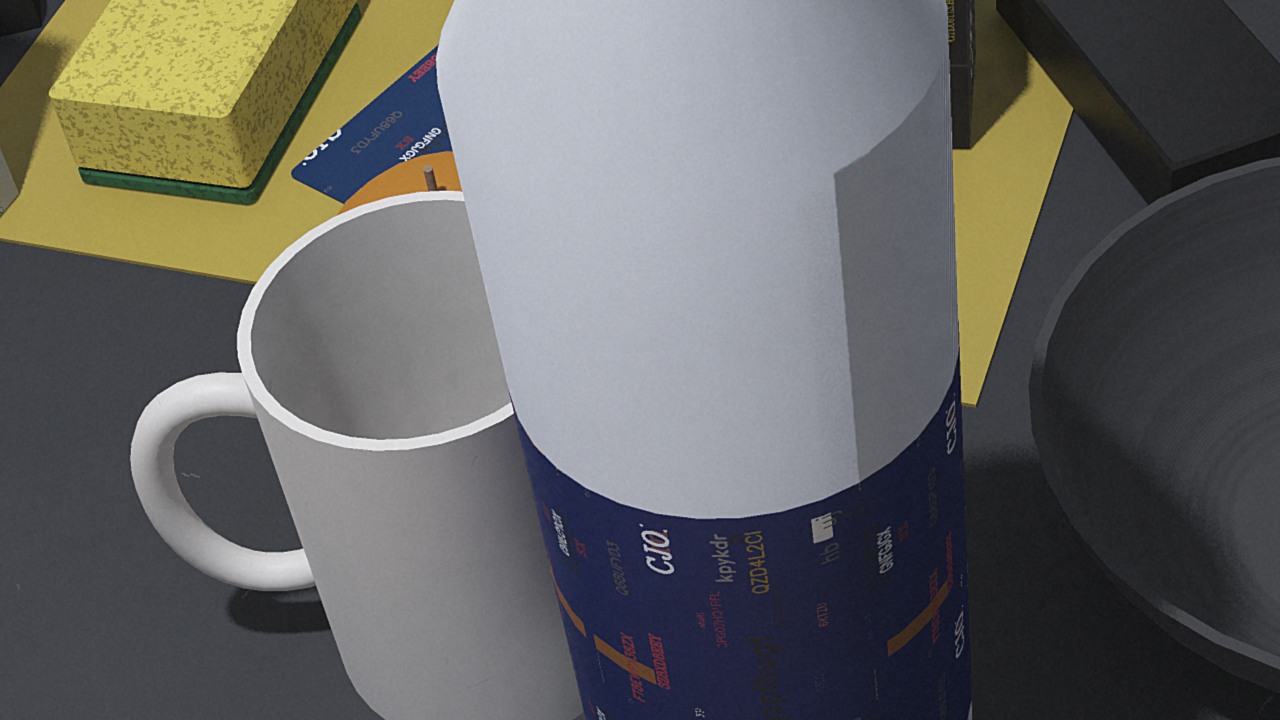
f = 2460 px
1. Find the distance between the point at (61, 169) and the mug at (393, 512). In cm, please. Number only.
28.1
2. I'd like the distance from the camera to the mug at (393, 512). In cm, please. Number only.
54.2
3. How much further from the lens than the point at (479, 706) is the point at (127, 420)? In cm, please. Number only.
10.3
4. What's farther from the viewpoint: the point at (711, 439) or the point at (61, 169)?
point at (61, 169)
5. Give me the depth of the point at (1213, 93). In cm, please. Number only.
69.7
6. So how far away from us is the point at (656, 571) in this picture? In cm, please. Number only.
46.4
7. Please verify whether the lens is less than 200 cm from the point at (1010, 319). Return a boolean.
True
